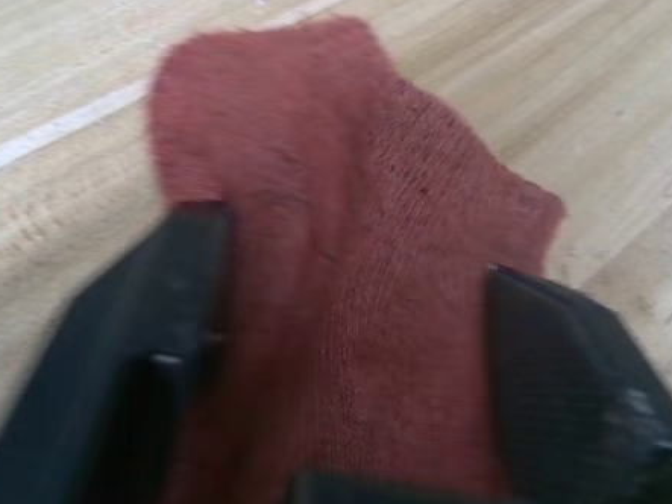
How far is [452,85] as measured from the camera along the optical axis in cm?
13.3

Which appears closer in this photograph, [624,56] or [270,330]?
[270,330]

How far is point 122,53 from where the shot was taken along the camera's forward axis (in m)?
0.118

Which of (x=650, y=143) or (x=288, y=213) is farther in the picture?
(x=650, y=143)

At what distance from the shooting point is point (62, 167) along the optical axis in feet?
0.352

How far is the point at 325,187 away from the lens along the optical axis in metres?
0.100

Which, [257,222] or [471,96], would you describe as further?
[471,96]

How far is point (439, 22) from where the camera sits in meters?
0.141

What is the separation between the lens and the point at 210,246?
79mm

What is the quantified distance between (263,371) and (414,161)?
46 millimetres

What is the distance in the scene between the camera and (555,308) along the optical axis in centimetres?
8.5

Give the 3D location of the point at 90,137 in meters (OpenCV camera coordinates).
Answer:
(-0.046, -0.021, 0.109)

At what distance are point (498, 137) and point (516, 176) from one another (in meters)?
0.015

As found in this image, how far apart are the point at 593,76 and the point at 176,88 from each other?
0.101 metres

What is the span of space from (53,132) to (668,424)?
107mm

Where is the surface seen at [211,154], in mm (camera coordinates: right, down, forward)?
(-22, -17, 104)

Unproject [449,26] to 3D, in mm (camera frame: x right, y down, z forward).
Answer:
(27, -54, 141)

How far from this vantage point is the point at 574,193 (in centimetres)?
13.1

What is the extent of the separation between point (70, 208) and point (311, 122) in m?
0.046

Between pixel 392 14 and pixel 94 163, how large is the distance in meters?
0.076

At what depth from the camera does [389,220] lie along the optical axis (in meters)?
0.101
